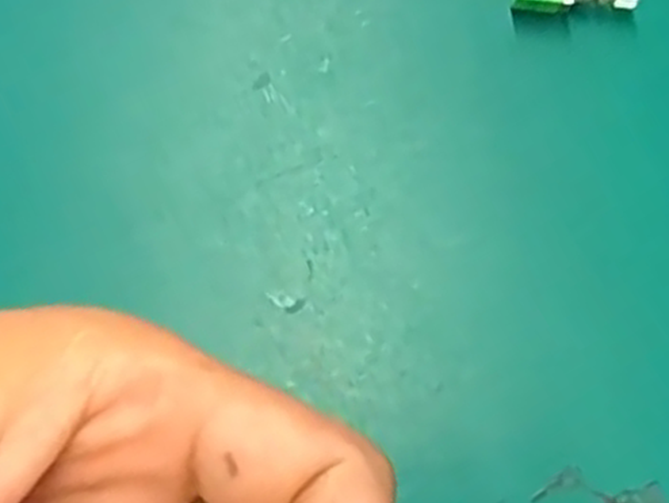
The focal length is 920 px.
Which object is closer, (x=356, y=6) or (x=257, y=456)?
(x=257, y=456)

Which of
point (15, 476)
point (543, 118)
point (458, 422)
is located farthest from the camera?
point (543, 118)

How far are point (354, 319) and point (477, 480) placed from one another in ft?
0.14

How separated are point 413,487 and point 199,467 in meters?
0.06

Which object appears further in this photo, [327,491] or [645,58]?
[645,58]

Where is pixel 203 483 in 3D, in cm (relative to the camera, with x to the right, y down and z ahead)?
(-2.0, 3.5, 14.0)

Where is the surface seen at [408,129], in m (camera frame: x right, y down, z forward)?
(0.017, -0.028, 0.210)

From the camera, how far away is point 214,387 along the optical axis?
0.14 metres

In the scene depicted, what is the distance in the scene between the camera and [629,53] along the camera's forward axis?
0.712 feet

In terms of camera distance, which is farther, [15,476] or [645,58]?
[645,58]

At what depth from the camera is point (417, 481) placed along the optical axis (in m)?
0.19

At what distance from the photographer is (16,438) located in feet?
0.44

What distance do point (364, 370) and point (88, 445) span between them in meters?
0.07

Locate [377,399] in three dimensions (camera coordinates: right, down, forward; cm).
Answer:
(0.9, 3.1, 19.2)

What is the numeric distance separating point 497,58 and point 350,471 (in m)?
0.12

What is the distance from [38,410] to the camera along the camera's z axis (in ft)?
0.44

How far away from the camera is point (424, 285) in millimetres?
199

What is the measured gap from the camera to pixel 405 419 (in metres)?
0.19

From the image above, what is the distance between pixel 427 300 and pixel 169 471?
0.08 meters

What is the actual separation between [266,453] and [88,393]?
0.03 m

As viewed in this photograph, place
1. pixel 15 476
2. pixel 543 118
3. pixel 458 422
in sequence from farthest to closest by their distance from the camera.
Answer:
pixel 543 118 → pixel 458 422 → pixel 15 476

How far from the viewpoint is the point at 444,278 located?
0.657ft

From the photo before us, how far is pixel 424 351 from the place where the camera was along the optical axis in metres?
0.20
